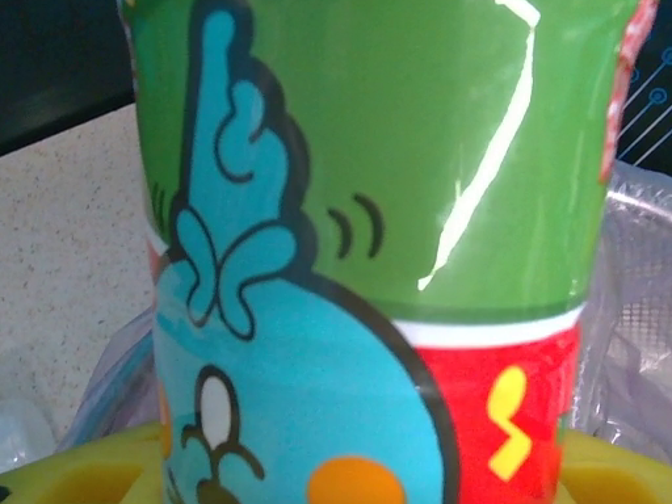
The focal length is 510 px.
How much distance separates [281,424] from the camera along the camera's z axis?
50 millimetres

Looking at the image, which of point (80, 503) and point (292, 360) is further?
point (80, 503)

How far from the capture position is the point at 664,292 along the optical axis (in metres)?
0.185

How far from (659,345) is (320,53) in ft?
0.655

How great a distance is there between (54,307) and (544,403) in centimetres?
41.2

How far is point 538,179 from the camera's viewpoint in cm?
4.9

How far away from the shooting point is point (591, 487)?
6.9 centimetres

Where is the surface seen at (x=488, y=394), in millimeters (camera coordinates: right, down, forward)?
(15, 14, 50)

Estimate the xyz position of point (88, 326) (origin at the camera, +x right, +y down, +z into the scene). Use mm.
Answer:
(-188, 56, 388)

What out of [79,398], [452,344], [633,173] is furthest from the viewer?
[79,398]

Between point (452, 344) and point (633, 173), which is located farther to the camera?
point (633, 173)

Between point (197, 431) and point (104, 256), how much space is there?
403 mm

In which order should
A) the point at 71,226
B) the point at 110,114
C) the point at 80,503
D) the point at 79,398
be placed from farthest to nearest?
the point at 110,114
the point at 71,226
the point at 79,398
the point at 80,503

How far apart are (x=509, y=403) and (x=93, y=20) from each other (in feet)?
1.556

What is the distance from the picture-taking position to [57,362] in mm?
370

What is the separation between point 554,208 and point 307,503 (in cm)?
3.8

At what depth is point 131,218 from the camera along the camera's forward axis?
440mm

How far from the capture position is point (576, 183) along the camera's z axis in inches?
2.02

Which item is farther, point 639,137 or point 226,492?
point 639,137

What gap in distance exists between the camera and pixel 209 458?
0.054 m

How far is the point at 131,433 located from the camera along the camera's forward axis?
79mm

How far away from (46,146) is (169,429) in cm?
47.9

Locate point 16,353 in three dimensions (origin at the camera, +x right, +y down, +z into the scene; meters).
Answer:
(-0.230, 0.073, 0.367)
